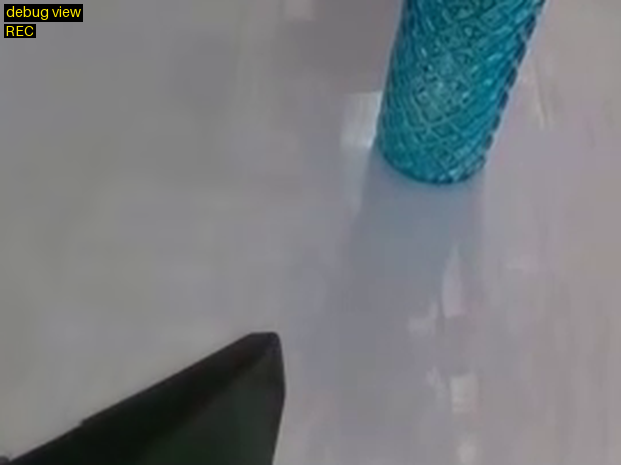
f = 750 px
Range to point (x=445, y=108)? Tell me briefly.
In this image, the depth of point (x=445, y=108) is roughly 31.7cm.
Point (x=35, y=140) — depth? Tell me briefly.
By my estimate, point (x=35, y=140) is 34.6cm from the camera.
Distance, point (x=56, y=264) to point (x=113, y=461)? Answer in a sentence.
The actual distance between point (x=56, y=264) and point (x=113, y=461) is close to 24.9cm.
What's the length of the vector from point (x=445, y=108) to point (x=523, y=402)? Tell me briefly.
Between point (x=445, y=108) and point (x=523, y=402), the distance is 12.8cm.
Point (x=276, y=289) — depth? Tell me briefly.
Measured from the camera, point (x=276, y=289) is 30.6cm away.
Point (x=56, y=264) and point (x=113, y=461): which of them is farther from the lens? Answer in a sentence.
In this photo, of point (x=56, y=264) and point (x=113, y=461), the more distant one is point (x=56, y=264).
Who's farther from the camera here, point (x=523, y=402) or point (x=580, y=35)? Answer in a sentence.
Of the two, point (x=523, y=402) and point (x=580, y=35), the farther is point (x=580, y=35).
